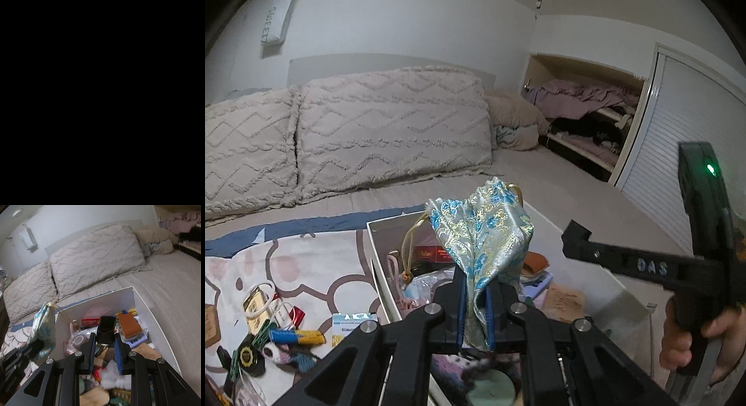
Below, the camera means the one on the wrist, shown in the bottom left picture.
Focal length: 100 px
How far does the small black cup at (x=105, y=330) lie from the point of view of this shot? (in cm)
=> 11.5 cm
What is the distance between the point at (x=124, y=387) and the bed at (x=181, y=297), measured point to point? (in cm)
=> 39.7 cm
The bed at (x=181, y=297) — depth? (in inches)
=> 11.7 in
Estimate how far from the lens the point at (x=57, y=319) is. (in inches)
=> 11.2 in
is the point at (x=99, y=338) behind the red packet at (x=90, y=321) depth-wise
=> no
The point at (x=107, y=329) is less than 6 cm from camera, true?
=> no
